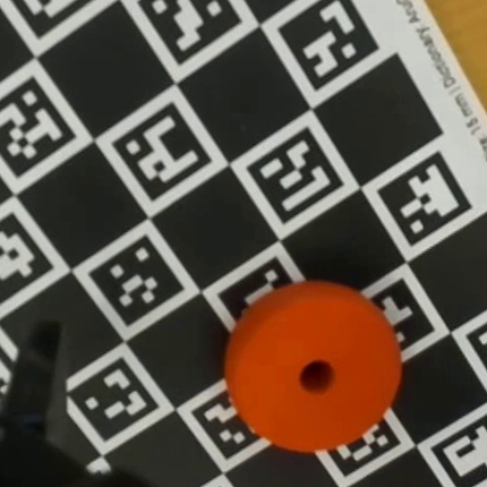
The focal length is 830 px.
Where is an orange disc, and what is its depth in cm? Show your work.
Location: (315, 362)
Edge pixels: (235, 405), (390, 327)
Span in the image = √((390 − 235)² + (405 − 327)²) = 174 px
Physical span ≈ 3.6 cm
Depth = focal length × physical span / span in the image = 830 × 3.6 / 174 = 17.2 cm
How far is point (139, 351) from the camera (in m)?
0.181
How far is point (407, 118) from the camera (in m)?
0.170
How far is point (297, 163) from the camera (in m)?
0.171
